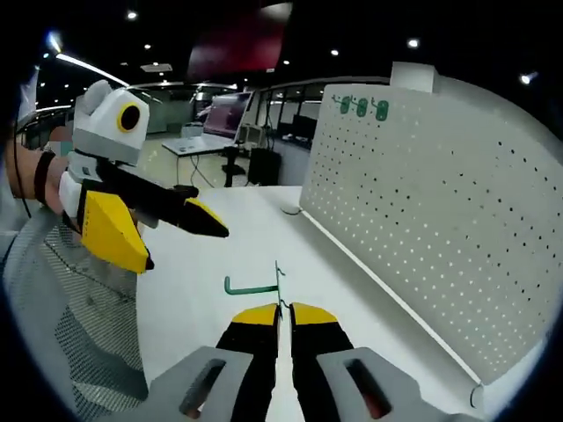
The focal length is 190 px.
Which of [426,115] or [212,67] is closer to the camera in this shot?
[426,115]

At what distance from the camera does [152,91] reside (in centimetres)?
362.5

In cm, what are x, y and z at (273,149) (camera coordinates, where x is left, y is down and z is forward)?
(17.5, -104.3, 273.9)

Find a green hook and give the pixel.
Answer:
[254,290]

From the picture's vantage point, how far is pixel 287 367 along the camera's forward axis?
0.170 m

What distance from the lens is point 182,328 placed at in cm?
18.3

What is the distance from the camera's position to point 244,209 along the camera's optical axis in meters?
0.494

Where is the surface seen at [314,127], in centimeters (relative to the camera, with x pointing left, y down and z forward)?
(-49.5, -149.1, 278.5)

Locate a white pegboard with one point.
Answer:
(422, 211)

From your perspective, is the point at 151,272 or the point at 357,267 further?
the point at 357,267

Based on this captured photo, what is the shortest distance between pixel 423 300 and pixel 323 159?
388 millimetres

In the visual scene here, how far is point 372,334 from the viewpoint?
221 millimetres

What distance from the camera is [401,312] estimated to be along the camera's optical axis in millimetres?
260

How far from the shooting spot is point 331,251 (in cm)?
39.9

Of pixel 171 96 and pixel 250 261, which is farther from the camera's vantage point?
pixel 171 96

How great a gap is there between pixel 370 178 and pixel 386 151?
0.065m

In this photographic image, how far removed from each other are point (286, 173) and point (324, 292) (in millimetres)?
2422

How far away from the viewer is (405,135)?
0.250m

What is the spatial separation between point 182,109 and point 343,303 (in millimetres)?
6201
